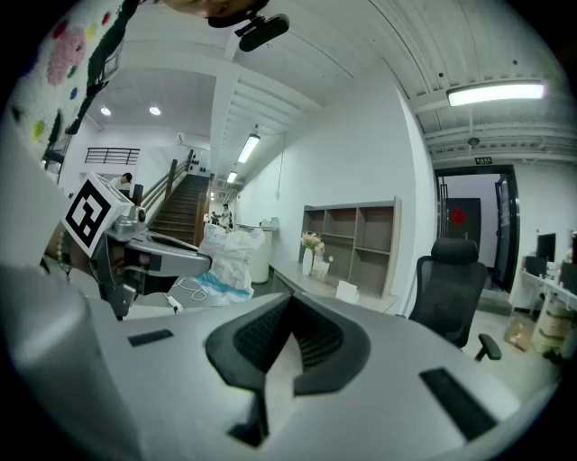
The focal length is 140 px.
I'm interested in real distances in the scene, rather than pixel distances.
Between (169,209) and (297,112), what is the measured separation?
3.956 metres

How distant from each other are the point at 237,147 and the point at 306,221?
2.924 metres

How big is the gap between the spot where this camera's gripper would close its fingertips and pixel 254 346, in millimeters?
52

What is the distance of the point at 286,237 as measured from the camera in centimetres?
189.5

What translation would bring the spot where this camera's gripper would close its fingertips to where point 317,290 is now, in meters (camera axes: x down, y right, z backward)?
(0.319, 0.159, -0.650)

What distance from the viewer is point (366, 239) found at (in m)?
0.900

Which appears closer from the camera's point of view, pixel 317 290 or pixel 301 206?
pixel 317 290

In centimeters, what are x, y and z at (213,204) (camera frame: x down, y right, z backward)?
(-85.2, -293.5, -461.4)

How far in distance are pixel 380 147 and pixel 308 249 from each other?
0.956 metres

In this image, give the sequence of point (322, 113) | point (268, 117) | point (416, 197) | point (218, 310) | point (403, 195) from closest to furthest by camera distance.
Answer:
point (218, 310) → point (416, 197) → point (403, 195) → point (322, 113) → point (268, 117)

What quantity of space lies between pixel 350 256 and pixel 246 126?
2.822m

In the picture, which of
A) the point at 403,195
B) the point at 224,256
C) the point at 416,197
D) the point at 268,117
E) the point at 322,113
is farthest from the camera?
the point at 268,117

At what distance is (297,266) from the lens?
1226mm

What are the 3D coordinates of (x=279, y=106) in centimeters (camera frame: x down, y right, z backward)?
(-187.9, -20.4, -169.2)

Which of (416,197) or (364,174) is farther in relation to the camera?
(364,174)

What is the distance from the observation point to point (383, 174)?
31.98 inches

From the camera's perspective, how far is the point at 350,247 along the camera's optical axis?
3.317 feet

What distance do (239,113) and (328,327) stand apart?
2854 mm

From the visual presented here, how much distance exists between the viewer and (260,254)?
1.701m

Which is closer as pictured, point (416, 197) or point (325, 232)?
point (416, 197)

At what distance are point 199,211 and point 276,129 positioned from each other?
220.0 cm

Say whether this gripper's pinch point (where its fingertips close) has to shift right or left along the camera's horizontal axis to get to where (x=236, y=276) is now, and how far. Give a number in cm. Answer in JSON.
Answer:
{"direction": "left", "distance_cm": 6.5}

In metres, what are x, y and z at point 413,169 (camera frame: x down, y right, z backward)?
(-0.358, 0.745, -0.634)

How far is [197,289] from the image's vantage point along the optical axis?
1223mm

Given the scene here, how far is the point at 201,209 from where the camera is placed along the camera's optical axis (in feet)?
8.002

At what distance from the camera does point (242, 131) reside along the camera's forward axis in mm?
2337

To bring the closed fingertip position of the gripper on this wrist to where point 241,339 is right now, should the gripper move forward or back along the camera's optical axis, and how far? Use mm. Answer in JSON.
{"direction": "back", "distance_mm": 58}
